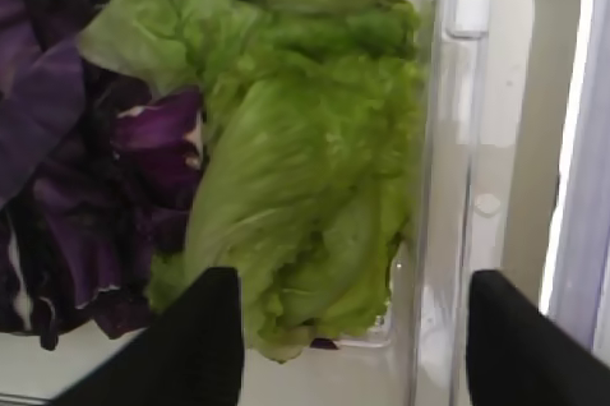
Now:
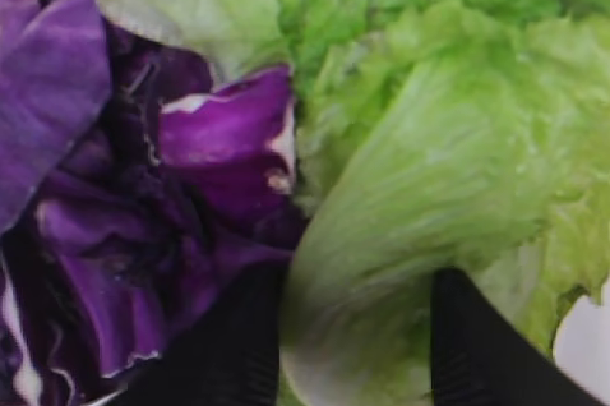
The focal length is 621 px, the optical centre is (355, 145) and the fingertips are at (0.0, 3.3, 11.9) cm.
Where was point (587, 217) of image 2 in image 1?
[401, 187]
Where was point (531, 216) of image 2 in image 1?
[346, 184]
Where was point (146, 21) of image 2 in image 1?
[108, 59]
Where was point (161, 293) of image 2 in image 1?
[119, 246]
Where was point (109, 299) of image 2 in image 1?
[80, 247]
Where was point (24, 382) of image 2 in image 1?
[20, 303]
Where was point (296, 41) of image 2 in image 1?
[201, 70]
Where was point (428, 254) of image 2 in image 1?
[276, 206]
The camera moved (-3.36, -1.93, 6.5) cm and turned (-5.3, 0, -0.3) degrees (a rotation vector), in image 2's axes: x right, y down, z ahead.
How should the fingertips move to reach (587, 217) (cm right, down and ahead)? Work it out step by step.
Match in image 1: (401, 187)
Lens distortion: small
With the camera's turn undone = (401, 187) rotated by (5.3, 0, 0.3) degrees = (401, 130)
Shift in x = 401 − 587 = -186 px
Pixels from centre = 401 − 355 = 46 px
Depth = (focal length × move right − pixels from centre × move ahead) / shift = (621 × (-3.36) − 46 × 6.5) / (-186) = (-2086.56 − 299) / (-186) = -2385.56 / (-186) = 12.8 cm
Right of the camera = (x − centre x) × depth / focal length = (587 − 355) × 12.8 / 621 = 4.8 cm
Down from the camera = (y − centre y) × depth / focal length = (217 − 145) × 12.8 / 621 = 1.5 cm
From the fingertips = (right, down, depth) − fingertips = (4.8, 1.5, 12.8) − (0.0, 3.3, 11.9) = (4.8, -1.8, 0.9) cm
Is that point where the fingertips would close? maybe
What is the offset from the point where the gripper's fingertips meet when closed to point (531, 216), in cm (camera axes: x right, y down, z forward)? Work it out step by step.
Match in image 1: (346, 184)
Lens distortion: small
With the camera's turn undone = (346, 184) rotated by (5.3, 0, 0.3) degrees = (346, 126)
Shift in x = 346 − 531 = -185 px
Pixels from centre = 346 − 355 = -9 px
Depth = (focal length × move right − pixels from centre × move ahead) / shift = (621 × (-3.36) − (-9) × 6.5) / (-185) = (-2086.56 − (-58.5)) / (-185) = -2028.06 / (-185) = 11.0 cm
Right of the camera = (x − centre x) × depth / focal length = (531 − 355) × 11.0 / 621 = 3.1 cm
Down from the camera = (y − centre y) × depth / focal length = (216 − 145) × 11.0 / 621 = 1.3 cm
From the fingertips = (right, down, depth) − fingertips = (3.1, 1.3, 11.0) − (0.0, 3.3, 11.9) = (3.1, -2.0, -0.9) cm
Is that point where the fingertips would close? no
